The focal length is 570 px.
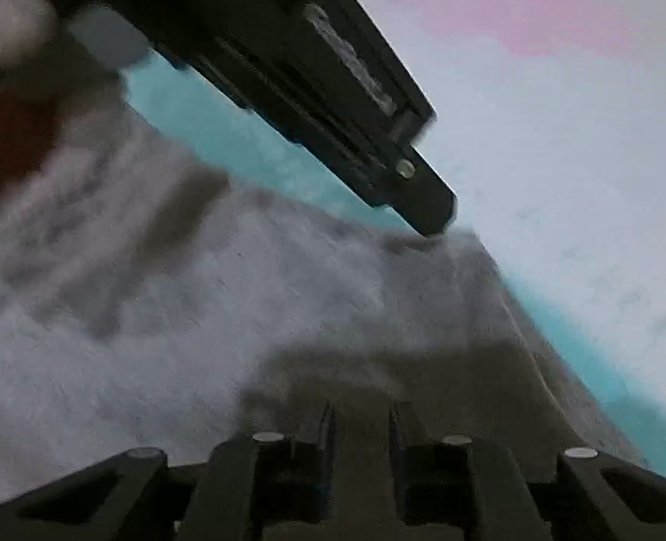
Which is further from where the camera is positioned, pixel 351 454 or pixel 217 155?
pixel 217 155

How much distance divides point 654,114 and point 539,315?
20.3 cm

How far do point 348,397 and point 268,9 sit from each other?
0.119m

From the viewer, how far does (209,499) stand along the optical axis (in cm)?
7.4

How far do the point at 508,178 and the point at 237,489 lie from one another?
0.788 feet

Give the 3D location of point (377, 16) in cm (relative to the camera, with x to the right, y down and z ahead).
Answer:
(4.0, -24.5, 51.2)

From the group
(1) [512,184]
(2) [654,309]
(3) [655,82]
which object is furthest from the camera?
(3) [655,82]

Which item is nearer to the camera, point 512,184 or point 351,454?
point 351,454

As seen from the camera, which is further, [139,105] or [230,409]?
[139,105]

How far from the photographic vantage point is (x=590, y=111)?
32.4 centimetres

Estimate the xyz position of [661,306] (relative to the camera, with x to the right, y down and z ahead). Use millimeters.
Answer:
(131, 14, 200)

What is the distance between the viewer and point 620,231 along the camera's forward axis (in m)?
0.237

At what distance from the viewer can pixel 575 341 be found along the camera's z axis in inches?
7.71

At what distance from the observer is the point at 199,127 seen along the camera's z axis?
0.370 m

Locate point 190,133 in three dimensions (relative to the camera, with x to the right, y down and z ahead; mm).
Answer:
(-96, -92, 367)

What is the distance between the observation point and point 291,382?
0.184 m

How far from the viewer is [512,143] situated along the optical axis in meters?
0.303

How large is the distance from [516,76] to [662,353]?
0.253m

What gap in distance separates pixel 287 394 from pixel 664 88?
1.120ft

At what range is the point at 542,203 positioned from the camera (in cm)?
25.9

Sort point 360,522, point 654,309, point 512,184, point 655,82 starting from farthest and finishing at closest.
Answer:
1. point 655,82
2. point 512,184
3. point 654,309
4. point 360,522

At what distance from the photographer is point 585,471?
0.078m

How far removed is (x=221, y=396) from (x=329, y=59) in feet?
0.392
